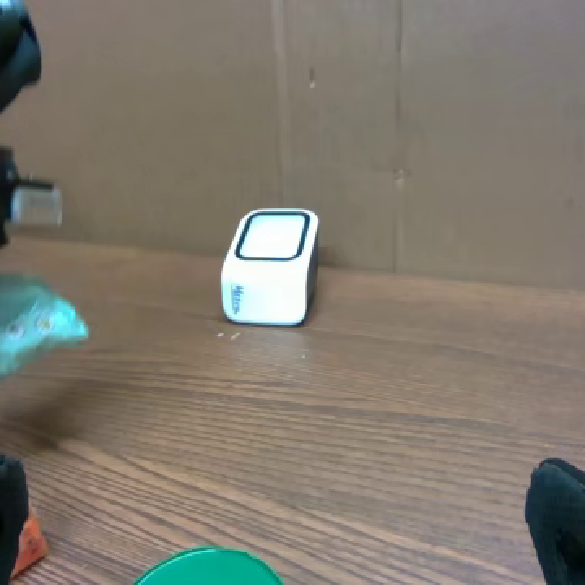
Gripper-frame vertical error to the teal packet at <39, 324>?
Down 3.7 inches.

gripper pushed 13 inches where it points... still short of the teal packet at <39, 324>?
No.

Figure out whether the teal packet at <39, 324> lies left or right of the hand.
Left.

